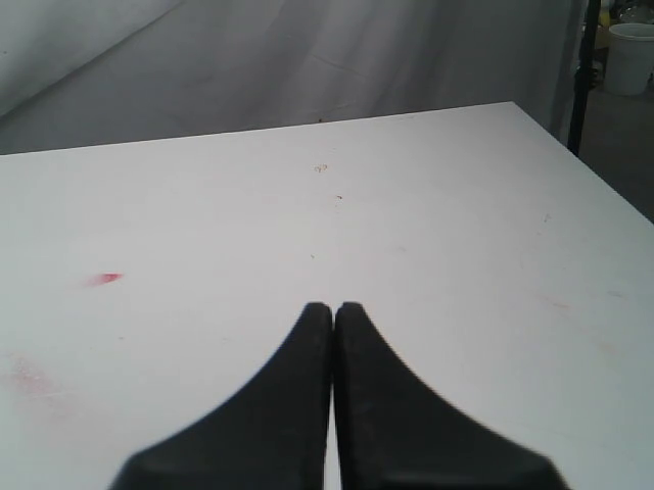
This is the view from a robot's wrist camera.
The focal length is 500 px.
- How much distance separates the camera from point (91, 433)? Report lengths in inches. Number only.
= 12.1
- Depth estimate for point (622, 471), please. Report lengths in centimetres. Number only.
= 26.7
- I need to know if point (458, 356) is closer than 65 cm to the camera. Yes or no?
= Yes.
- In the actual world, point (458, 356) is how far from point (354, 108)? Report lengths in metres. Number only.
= 0.735
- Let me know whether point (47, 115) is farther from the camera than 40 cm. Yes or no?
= Yes.
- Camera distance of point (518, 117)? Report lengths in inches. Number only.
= 25.5
